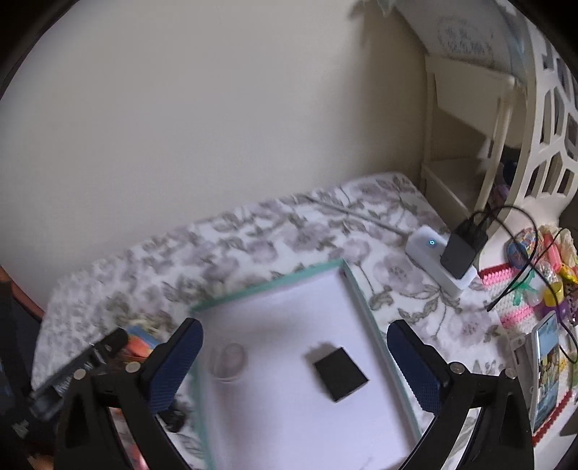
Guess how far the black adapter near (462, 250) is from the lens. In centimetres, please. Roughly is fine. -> 20 cm
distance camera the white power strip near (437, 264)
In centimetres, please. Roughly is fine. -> 26 cm
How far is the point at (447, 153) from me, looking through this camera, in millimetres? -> 426 mm
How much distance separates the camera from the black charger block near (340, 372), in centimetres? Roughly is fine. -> 21 cm
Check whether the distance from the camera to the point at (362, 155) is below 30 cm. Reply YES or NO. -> NO
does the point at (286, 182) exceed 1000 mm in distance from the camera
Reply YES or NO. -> NO
